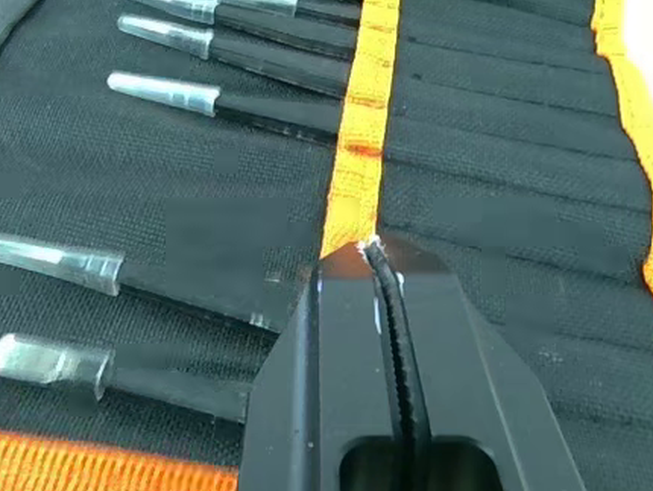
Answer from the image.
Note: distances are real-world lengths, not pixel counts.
* **measured distance the spot at (623, 34) to the spot at (542, 75):** 3.6 cm.
* **camera depth of the spot at (143, 209):** 11.5 cm.
* **closest to lens, the spot at (318, 55) or the spot at (641, 342):** The spot at (641, 342).
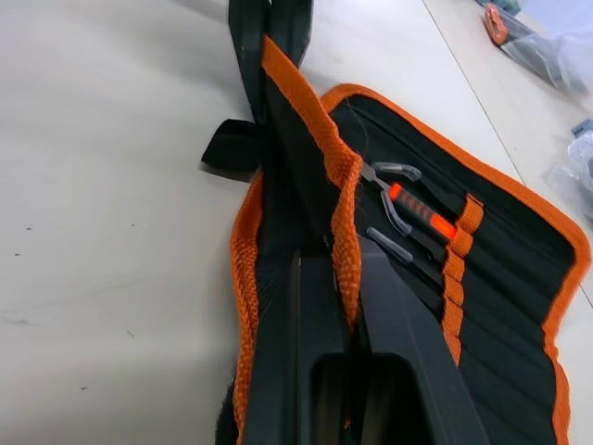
* **measured distance the spot at (104, 188) to the spot at (350, 106):** 13.6 cm.
* **camera depth of the spot at (350, 106):** 20.2 cm.
